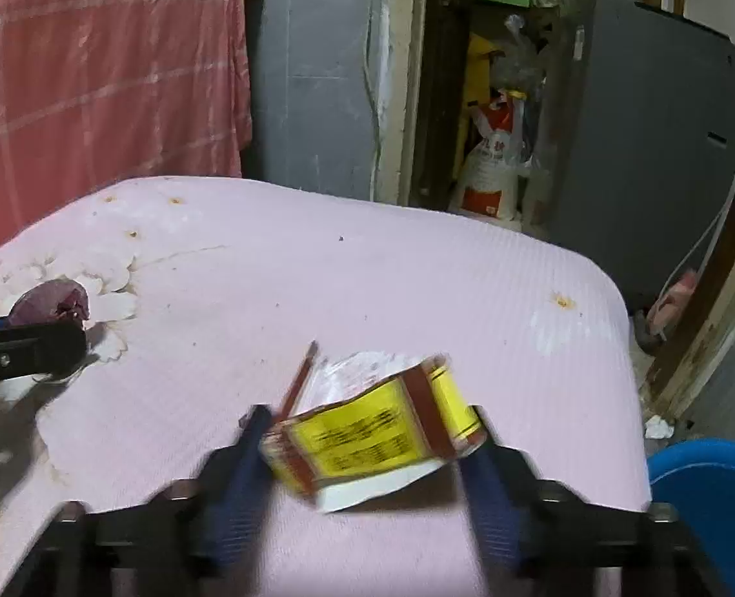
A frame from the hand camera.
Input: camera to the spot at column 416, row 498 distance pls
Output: 10.6 centimetres.
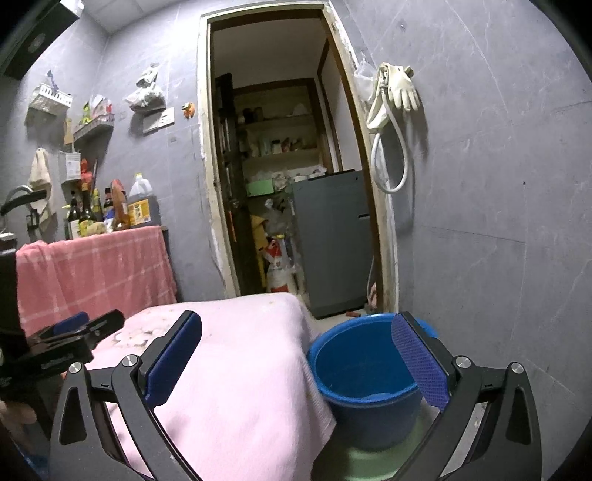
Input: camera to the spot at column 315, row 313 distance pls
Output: 138.2 centimetres.
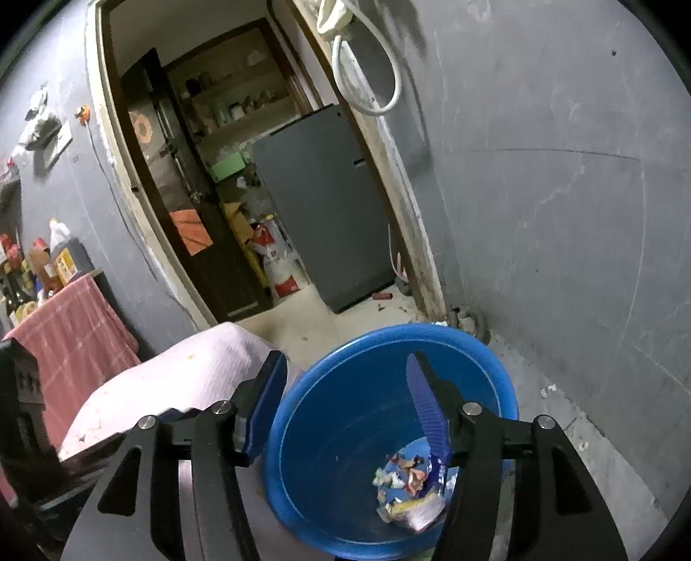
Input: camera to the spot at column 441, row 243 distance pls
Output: 79.3 centimetres.
